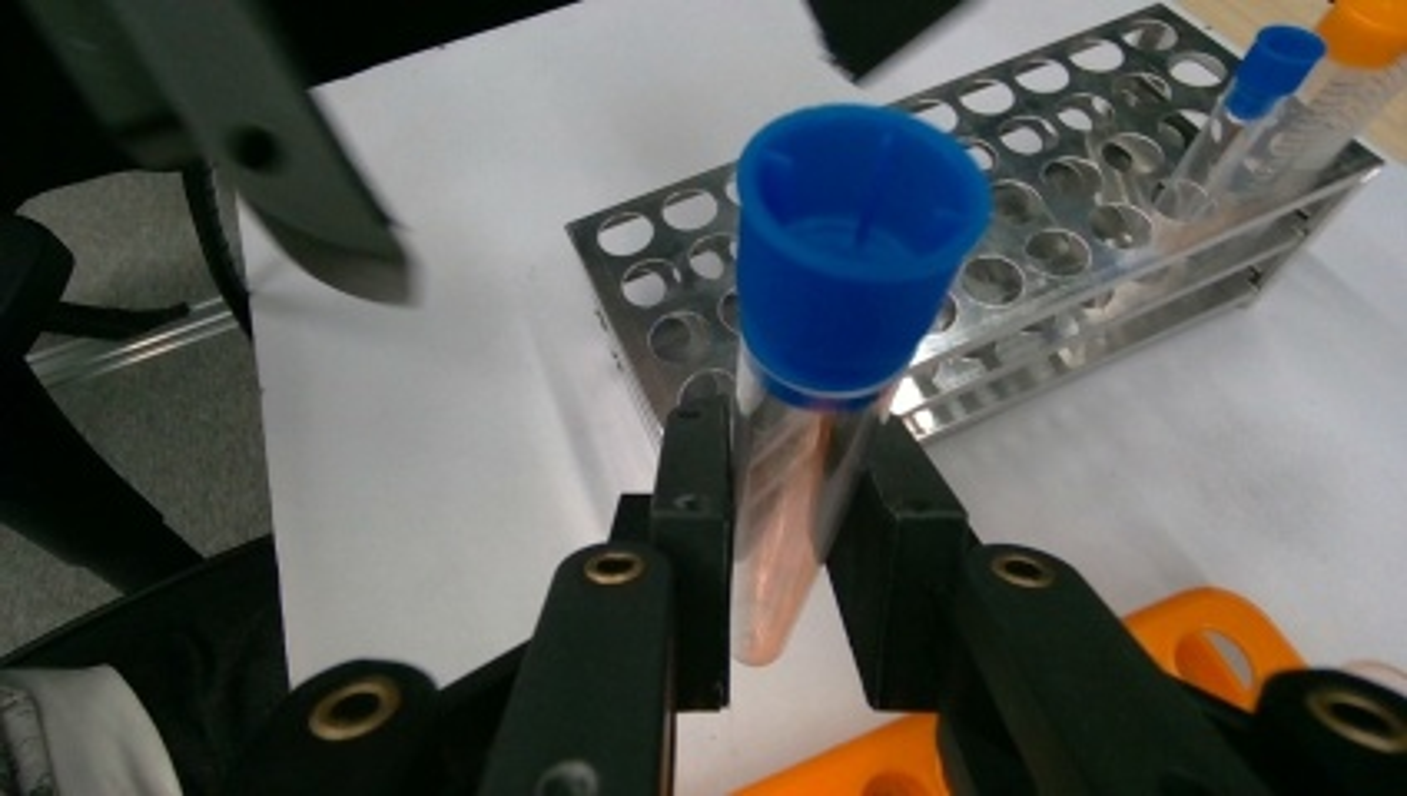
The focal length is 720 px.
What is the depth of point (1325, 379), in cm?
27.0
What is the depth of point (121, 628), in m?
0.426
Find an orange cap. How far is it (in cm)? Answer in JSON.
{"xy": [1375, 48], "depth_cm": 18.2}
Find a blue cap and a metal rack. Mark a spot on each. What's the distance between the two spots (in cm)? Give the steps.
Blue cap: pixel (861, 187), depth ≈ 4.5 cm
Metal rack: pixel (1086, 276), depth ≈ 21.7 cm
Gap in the image plane ≈ 10.8 cm
Depth gap = 21.7 - 4.5 = 17.2 cm
Straight-line distance = sqrt(gap in the image plane^2 + depth gap^2) = sqrt(10.8^2 + 17.2^2) = 20.3 cm
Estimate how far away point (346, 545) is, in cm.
27.6
